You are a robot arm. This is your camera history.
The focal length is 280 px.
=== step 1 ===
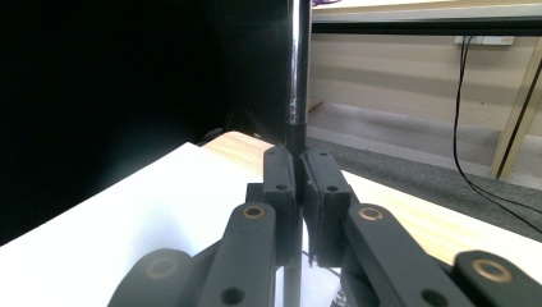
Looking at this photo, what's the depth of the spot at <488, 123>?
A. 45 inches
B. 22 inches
A.
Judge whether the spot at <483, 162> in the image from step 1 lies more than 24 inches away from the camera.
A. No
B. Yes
B.
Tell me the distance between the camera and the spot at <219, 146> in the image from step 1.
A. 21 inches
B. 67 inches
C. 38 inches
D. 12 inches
A.
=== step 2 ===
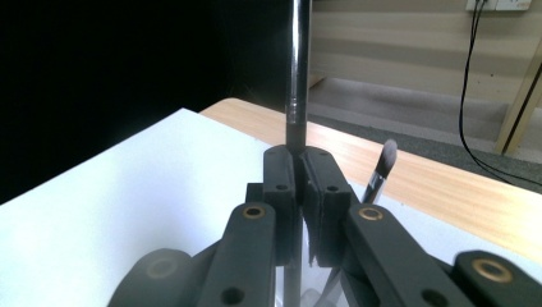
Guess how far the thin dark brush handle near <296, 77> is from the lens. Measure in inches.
3 inches
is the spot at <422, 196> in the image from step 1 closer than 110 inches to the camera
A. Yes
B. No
A.
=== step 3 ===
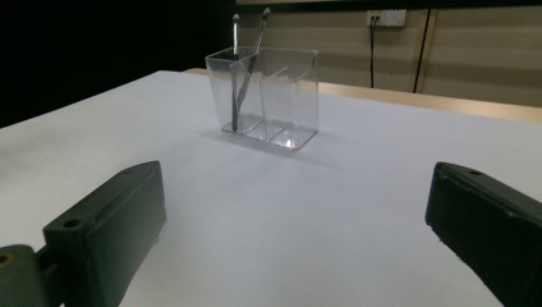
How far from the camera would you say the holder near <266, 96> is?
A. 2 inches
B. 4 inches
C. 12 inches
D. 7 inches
C.
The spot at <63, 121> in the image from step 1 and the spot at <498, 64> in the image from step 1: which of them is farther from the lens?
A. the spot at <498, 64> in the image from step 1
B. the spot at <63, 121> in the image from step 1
A.
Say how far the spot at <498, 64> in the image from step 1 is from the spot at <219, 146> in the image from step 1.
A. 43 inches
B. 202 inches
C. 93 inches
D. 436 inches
A.
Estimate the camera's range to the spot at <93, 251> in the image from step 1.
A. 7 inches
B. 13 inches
B.
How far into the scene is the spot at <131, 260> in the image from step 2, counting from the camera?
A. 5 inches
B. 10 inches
B.
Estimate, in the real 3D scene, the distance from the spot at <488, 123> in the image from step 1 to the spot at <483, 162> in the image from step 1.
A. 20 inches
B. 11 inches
B.
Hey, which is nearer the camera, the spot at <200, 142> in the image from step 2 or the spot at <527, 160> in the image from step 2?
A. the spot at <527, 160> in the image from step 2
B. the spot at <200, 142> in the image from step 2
B.
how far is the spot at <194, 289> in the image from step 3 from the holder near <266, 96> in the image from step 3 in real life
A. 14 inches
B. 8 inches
B.
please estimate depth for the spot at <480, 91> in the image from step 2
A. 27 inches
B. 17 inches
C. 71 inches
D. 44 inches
D.
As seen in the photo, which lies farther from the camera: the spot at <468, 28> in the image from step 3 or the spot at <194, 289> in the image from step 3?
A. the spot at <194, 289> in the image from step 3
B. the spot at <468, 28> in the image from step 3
B.
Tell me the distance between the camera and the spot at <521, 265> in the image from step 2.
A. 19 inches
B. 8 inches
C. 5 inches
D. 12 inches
B.
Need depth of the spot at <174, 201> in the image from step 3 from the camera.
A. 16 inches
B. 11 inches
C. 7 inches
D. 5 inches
B.
